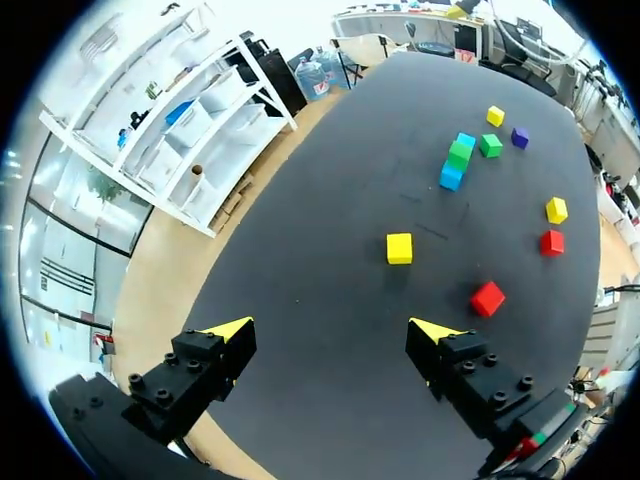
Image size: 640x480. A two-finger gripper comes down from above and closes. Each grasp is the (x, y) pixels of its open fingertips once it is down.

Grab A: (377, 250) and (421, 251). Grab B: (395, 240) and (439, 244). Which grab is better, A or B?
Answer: A

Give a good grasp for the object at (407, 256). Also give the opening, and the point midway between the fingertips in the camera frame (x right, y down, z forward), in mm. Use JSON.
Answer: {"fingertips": [[380, 253], [418, 251]], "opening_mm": 51, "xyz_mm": [92, 10, 265]}

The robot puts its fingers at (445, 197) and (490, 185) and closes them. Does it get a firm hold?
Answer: No

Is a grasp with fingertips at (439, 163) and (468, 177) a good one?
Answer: Yes

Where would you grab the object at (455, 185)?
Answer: [[440, 159], [471, 176]]

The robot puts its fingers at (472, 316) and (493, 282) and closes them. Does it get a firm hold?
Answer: Yes

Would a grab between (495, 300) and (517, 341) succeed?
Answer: No

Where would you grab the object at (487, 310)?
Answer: [[470, 277], [496, 322]]

